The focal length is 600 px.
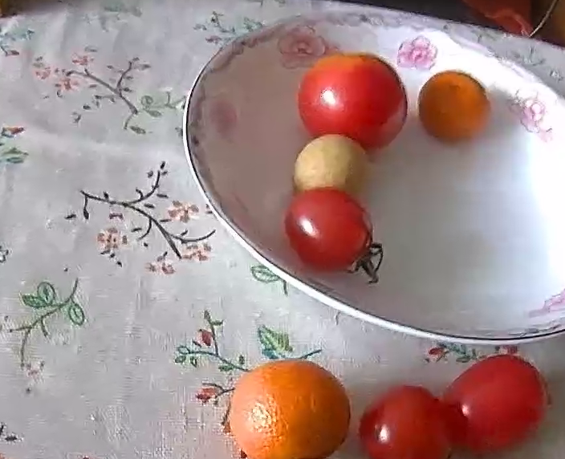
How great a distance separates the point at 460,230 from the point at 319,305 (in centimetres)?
7.0

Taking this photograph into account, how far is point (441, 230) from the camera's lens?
23.4cm

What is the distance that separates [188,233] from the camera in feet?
0.729

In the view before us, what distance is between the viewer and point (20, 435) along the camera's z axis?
0.161 m

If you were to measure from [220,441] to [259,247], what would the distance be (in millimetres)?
60

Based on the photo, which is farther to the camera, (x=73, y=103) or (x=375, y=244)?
(x=73, y=103)

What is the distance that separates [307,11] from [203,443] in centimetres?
26.6

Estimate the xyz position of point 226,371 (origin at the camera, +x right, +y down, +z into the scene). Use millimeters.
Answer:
(-18, 45, 188)

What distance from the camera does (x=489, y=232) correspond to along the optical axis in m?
0.238

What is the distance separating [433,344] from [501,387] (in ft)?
0.126

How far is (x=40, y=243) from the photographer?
0.682ft

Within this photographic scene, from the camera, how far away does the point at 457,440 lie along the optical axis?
0.562 ft

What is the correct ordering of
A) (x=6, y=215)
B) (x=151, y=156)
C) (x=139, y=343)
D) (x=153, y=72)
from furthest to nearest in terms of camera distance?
(x=153, y=72)
(x=151, y=156)
(x=6, y=215)
(x=139, y=343)

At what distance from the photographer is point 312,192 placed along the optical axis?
0.201m

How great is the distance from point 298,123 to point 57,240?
0.361 feet

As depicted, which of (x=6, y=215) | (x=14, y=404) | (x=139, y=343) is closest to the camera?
(x=14, y=404)

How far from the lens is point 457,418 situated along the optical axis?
0.171 metres

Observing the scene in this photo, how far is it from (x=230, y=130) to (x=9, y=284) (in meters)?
0.101

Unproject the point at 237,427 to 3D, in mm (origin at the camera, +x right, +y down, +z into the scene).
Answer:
(-13, 54, 158)

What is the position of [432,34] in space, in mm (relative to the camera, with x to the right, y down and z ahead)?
(72, -101, 286)

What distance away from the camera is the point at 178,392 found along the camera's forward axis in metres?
0.180

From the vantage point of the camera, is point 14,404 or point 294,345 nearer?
point 14,404

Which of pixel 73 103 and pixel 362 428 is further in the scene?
pixel 73 103
